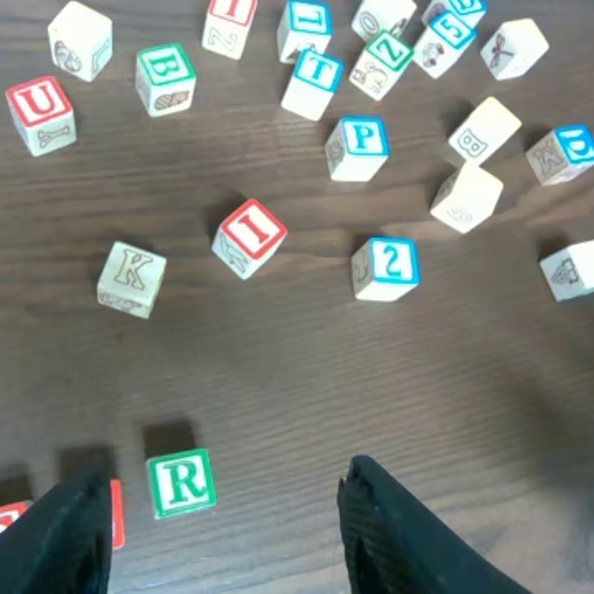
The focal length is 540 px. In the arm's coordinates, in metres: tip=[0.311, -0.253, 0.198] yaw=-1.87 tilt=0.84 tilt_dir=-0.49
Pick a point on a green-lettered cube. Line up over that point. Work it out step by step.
Green-lettered cube: at (180, 471)
Going straight down, the gripper lands at: (140, 495)
Error right in the image ≈ 0.016 m
Error up in the image ≈ 0.011 m
Image right, in the arm's axes = (cos(yaw), sin(yaw)) = (cos(-1.87), sin(-1.87)) = (-0.295, -0.956)
Image up, in the arm's axes = (-sin(yaw), cos(yaw)) = (0.956, -0.295)
Move = error right × image right + error up × image up = 0.016 × (-0.295, -0.956) + 0.011 × (0.956, -0.295) = (0.006, -0.019) m
Goal = tip + move = (0.311, -0.253) + (0.006, -0.019) = (0.317, -0.272) m
Length of the move = √(0.006² + (-0.019)²) = 0.01992 m
Lined up already (within 0.02 m)? 0.01992 < 0.02, so yes
